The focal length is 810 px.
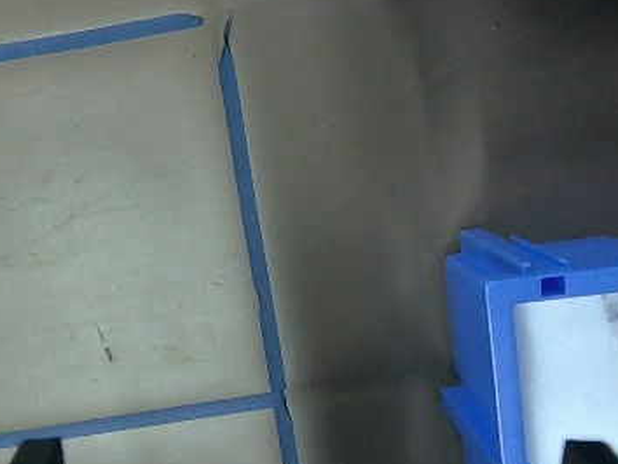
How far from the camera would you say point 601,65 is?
0.487 metres

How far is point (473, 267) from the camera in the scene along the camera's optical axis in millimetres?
437

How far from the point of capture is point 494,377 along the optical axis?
370 millimetres

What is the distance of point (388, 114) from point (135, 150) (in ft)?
0.503

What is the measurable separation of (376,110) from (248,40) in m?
0.086

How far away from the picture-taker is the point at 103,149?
1.571ft

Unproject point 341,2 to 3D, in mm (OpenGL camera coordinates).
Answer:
(19, 135, -473)

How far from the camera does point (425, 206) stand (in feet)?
1.622

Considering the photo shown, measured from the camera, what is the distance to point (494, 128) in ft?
1.606

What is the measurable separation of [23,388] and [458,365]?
269 mm

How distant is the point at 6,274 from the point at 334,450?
23.2cm

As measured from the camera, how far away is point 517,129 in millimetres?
490

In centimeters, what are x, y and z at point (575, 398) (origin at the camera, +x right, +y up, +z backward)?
(15.5, -9.7, -49.6)

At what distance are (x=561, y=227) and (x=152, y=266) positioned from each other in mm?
247

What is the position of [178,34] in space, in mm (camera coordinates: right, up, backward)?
(-77, 118, -471)

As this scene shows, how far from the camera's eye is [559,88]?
488mm

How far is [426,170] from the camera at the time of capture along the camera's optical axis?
1.611ft

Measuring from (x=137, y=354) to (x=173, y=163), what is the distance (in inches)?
4.82
